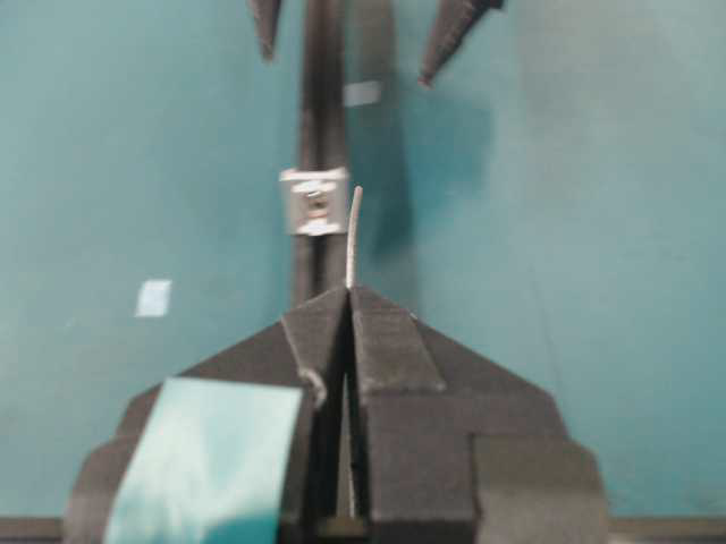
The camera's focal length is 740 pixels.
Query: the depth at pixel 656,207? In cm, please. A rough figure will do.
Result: 32 cm.
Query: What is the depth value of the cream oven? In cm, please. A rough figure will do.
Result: I can't see the cream oven here.
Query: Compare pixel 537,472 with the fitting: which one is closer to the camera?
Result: Pixel 537,472.
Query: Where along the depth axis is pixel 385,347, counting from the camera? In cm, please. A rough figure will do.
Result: 11 cm.
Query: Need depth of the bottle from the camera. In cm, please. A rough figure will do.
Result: I can't tell, because I don't see any bottle.
